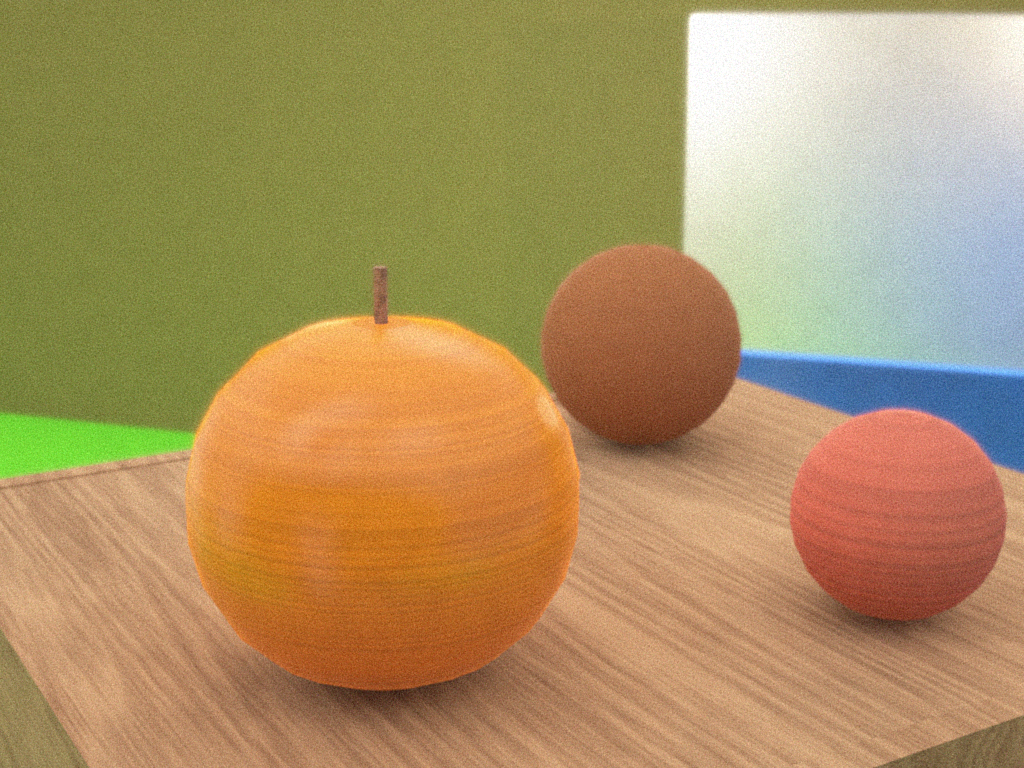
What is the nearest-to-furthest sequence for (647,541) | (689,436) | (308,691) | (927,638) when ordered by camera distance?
(308,691) < (927,638) < (647,541) < (689,436)

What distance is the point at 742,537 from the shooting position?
34.8cm

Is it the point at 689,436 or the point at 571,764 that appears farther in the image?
the point at 689,436

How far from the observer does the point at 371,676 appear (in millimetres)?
251

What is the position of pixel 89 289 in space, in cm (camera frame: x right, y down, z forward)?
(-135.2, -30.2, 469.9)

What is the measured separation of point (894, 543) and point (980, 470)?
24 millimetres

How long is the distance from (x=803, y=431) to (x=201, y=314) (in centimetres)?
429.5

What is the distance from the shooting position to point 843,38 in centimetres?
275.6

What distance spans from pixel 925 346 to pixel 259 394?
2.731 metres

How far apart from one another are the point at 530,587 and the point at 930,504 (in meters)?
0.082

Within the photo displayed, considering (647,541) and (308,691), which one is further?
(647,541)

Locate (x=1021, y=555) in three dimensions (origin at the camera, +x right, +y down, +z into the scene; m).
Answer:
(0.117, 0.039, 0.337)

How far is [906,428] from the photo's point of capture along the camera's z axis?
288mm

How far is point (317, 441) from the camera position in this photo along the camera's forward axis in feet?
0.786

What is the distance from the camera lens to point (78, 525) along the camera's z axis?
1.164 feet

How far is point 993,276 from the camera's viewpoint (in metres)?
2.776

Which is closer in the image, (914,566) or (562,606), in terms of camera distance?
(914,566)

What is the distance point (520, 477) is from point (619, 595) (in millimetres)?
76

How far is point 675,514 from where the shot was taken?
0.363 metres

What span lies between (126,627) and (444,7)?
396.4cm

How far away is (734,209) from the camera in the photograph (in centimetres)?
289.7

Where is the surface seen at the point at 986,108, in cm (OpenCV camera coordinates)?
(87.5, -50.8, 270.8)

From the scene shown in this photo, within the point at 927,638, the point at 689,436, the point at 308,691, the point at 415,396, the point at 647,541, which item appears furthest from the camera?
the point at 689,436
